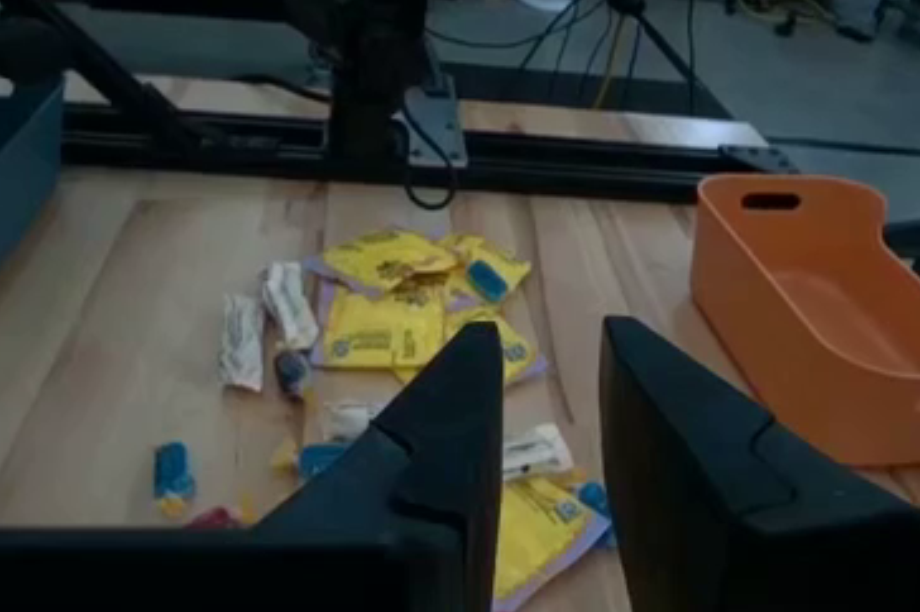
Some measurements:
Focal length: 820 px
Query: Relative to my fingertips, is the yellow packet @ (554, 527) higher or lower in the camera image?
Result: The yellow packet @ (554, 527) is lower in the camera image.
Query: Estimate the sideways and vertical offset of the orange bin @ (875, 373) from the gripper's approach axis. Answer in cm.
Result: To center the orange bin @ (875, 373) on the tool axis, the gripper moves 19.4 cm to the right and 15.6 cm down.
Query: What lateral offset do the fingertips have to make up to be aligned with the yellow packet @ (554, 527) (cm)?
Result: The left/right displacement of the yellow packet @ (554, 527) relative to the tool tip is 3.6 cm to the right.
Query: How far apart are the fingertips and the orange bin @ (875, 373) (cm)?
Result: Measured from the fingertips, the orange bin @ (875, 373) is 35.2 cm away.
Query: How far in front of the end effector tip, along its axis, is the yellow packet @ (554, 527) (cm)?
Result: To be level with the yellow packet @ (554, 527), the gripper must still advance 20.6 cm.
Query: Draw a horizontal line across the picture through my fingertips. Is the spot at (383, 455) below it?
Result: Yes.
